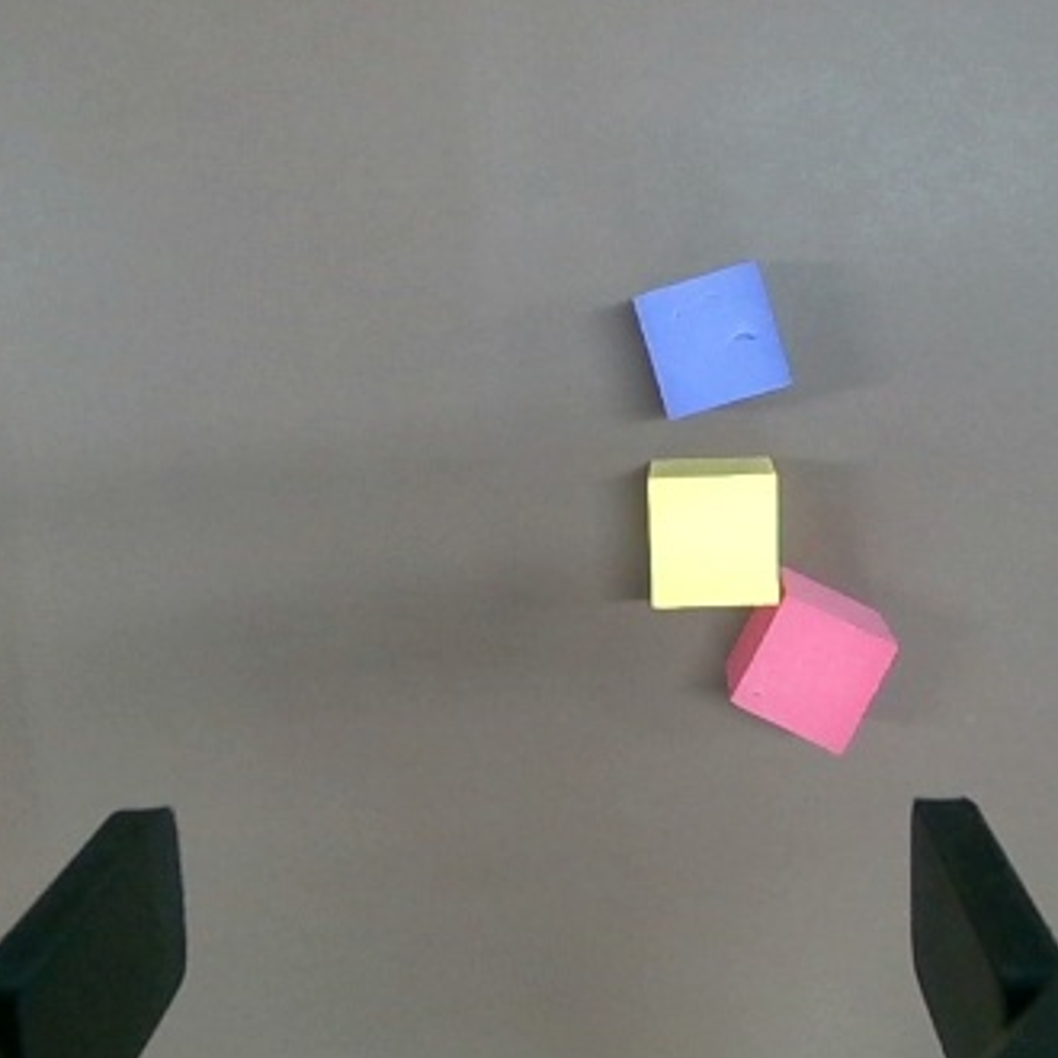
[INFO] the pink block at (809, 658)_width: 0.066 metres
